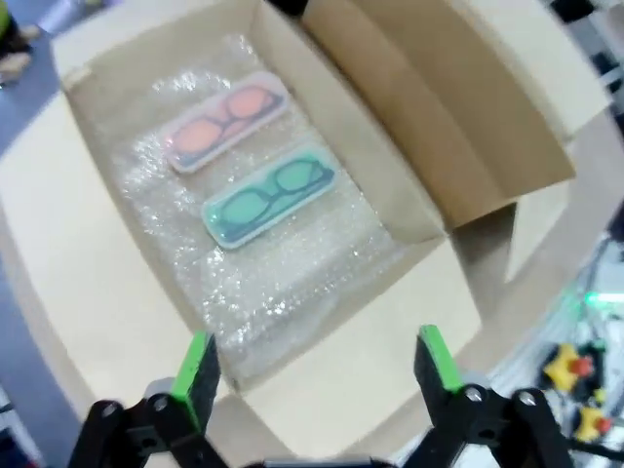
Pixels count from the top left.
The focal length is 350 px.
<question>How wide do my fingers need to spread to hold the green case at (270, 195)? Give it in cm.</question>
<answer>About 6.4 centimetres across.</answer>
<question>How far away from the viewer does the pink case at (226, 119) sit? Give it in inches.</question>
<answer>Roughly 16.3 inches from the viewpoint.</answer>
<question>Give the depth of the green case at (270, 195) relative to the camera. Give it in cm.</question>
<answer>Close to 39.0 centimetres.</answer>
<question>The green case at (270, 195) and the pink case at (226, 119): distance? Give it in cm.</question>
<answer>~11.9 centimetres</answer>
